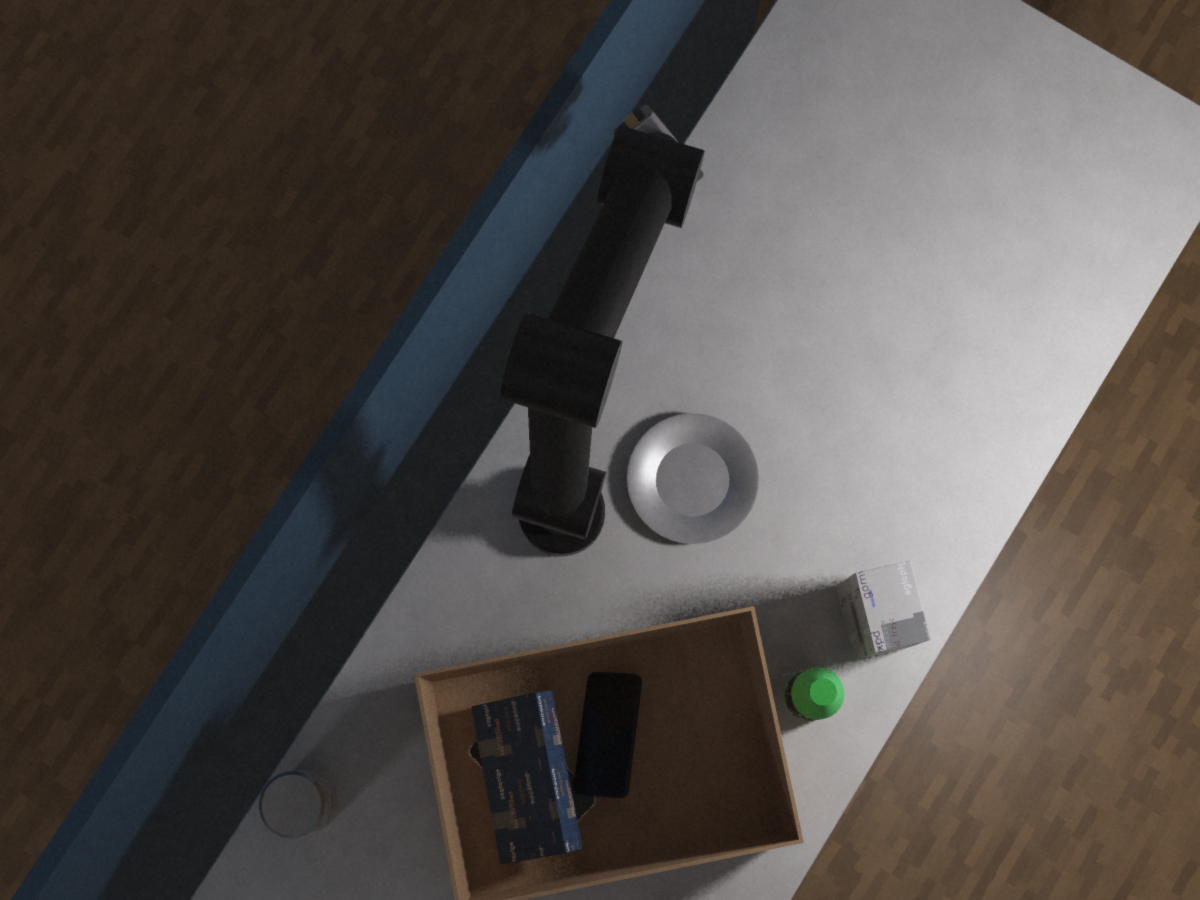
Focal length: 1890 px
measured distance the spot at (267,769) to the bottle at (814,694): 1.00 metres
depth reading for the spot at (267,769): 2.76 metres
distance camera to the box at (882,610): 2.07 metres
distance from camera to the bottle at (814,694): 2.09 metres
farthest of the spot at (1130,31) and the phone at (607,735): the spot at (1130,31)
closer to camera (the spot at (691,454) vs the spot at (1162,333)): the spot at (691,454)
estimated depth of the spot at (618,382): 2.29 metres
